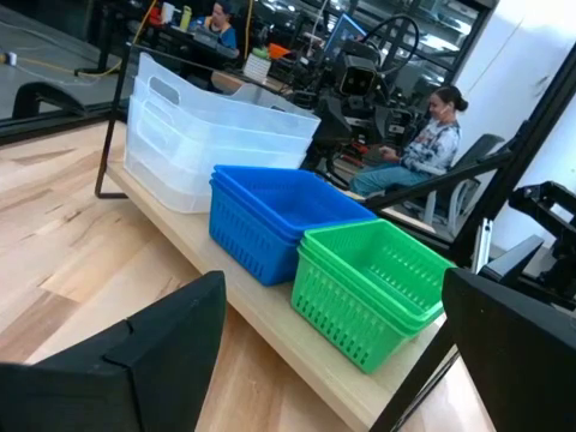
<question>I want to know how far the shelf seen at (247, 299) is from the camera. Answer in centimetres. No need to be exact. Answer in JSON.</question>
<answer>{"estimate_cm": 33}</answer>
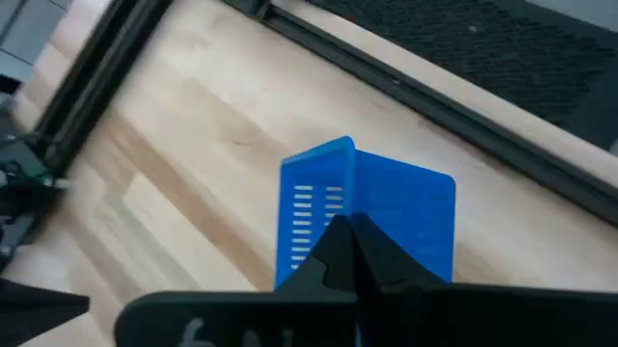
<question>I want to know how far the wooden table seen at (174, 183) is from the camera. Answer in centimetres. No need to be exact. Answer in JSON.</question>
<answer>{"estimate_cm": 36}</answer>
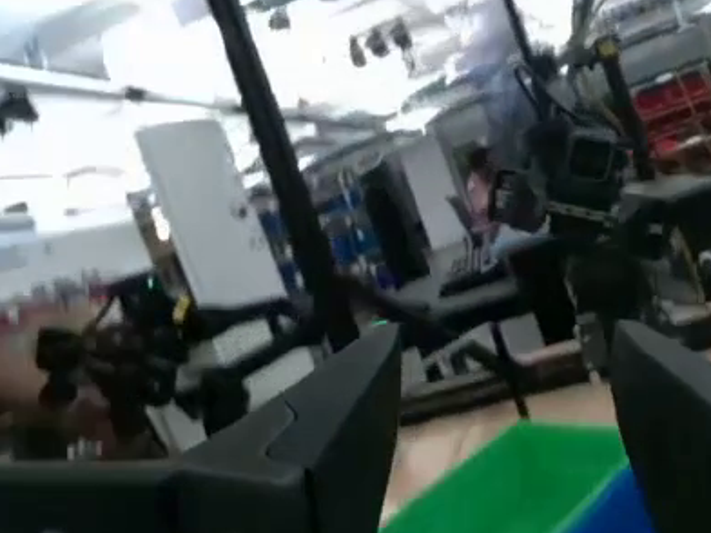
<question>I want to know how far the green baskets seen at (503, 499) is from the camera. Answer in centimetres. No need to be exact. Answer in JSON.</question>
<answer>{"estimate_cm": 39}</answer>
